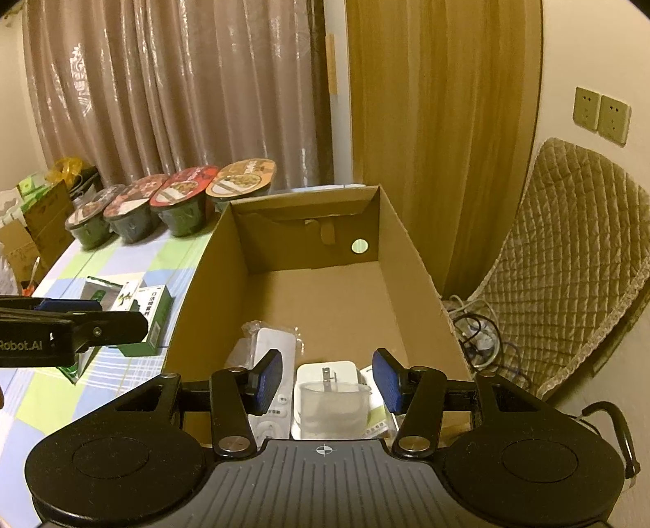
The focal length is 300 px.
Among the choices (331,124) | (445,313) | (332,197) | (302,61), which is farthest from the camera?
(331,124)

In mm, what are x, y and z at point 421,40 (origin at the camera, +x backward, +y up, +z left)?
(-514, 491, -208)

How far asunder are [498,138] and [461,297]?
1.828 ft

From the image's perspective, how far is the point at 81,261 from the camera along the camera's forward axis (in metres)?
0.560

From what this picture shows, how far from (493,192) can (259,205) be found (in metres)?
0.665

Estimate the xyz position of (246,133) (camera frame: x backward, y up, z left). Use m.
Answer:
(-1.436, 0.667, 0.397)

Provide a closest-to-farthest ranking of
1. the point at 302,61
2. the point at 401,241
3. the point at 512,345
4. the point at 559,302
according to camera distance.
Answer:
the point at 401,241
the point at 559,302
the point at 512,345
the point at 302,61

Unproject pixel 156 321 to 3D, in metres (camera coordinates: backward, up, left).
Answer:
(-0.382, -0.078, 0.238)

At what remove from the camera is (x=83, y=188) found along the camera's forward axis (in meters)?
1.223

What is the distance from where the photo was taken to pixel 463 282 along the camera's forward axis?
948mm

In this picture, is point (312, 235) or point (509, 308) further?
point (509, 308)

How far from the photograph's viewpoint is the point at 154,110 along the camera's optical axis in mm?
1225

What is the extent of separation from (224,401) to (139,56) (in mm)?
1703

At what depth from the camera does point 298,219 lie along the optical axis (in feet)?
1.395

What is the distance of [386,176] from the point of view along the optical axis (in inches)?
28.32

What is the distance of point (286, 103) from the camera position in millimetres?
1332

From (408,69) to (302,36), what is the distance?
2.885 feet

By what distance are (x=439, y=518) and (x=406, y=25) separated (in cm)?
73.8

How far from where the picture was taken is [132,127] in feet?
4.234

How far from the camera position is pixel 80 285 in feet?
1.616

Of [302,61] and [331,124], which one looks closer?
[302,61]

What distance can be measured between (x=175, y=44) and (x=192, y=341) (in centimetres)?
155.9
